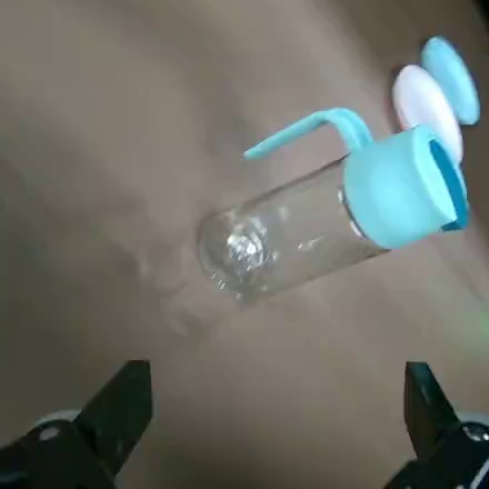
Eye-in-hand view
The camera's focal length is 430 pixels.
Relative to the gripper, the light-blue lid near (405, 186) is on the right.
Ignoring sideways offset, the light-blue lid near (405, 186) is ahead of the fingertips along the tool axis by 3.6in.
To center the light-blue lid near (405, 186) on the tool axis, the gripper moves 2.4in right and 2.5in up.
